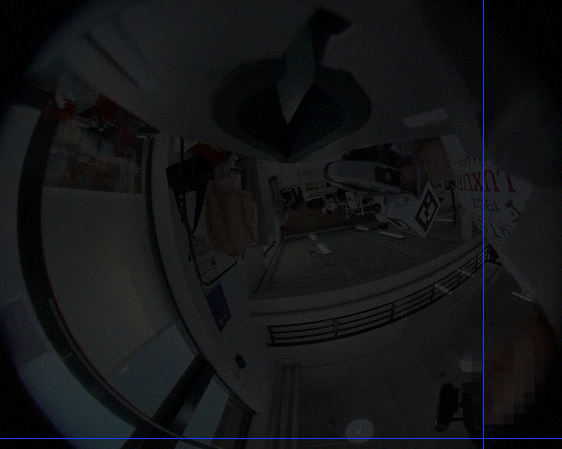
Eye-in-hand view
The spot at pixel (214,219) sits 1.42 metres from the camera.
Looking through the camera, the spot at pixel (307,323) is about 2.28 metres away.
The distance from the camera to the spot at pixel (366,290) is 1.96 metres.
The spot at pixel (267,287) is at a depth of 2.96 metres.
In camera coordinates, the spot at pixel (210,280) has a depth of 1.24 metres.
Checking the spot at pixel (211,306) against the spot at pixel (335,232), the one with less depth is the spot at pixel (211,306).
